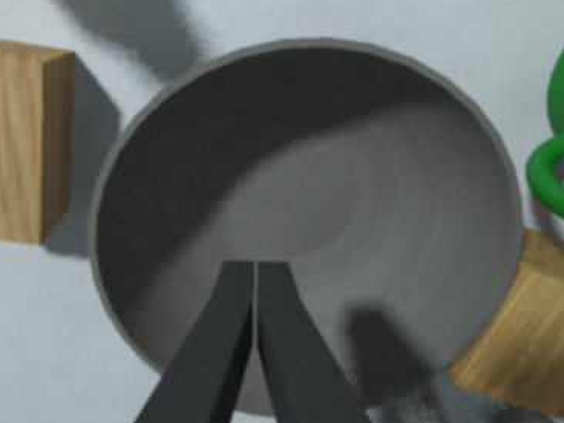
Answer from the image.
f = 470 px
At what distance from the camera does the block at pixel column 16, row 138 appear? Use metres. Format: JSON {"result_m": 0.177}
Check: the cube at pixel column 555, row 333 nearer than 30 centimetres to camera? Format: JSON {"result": true}
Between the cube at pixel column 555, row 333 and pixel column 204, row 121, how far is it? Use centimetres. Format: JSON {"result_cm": 16.6}
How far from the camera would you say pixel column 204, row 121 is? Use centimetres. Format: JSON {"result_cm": 19.7}
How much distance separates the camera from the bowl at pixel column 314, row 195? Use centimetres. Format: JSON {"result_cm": 23.2}
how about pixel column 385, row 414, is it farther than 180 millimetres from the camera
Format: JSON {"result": true}
